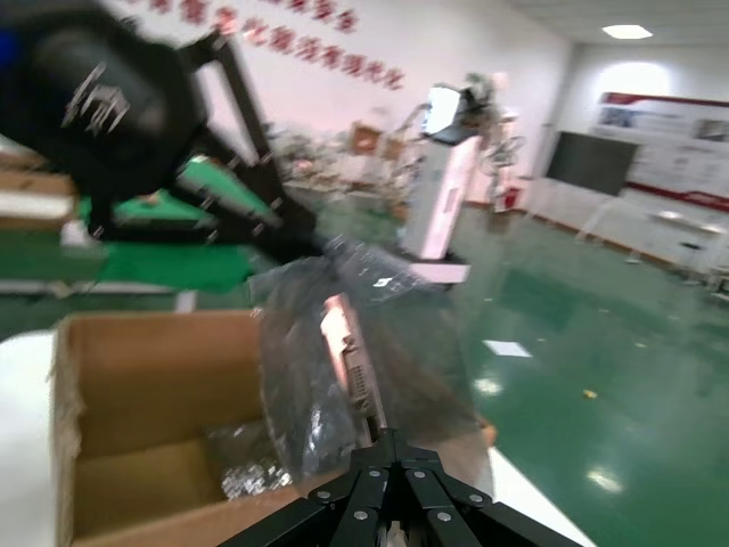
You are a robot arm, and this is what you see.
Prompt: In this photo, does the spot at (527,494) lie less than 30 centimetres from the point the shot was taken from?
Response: no

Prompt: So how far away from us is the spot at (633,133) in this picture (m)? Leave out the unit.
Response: 6.238

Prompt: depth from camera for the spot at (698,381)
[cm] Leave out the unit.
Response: 302.0

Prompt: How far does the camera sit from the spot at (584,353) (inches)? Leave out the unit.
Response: 119.8

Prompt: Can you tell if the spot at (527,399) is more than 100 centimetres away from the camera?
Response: yes

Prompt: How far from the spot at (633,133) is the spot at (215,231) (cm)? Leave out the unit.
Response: 741.2

